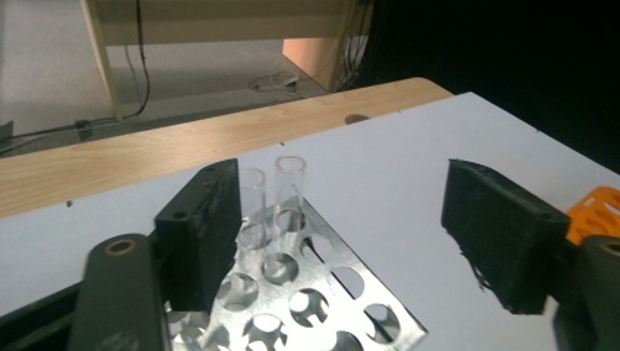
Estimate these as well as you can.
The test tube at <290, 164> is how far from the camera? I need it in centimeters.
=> Close to 15.8 cm.
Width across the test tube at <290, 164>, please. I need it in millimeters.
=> It's about 14 mm across.
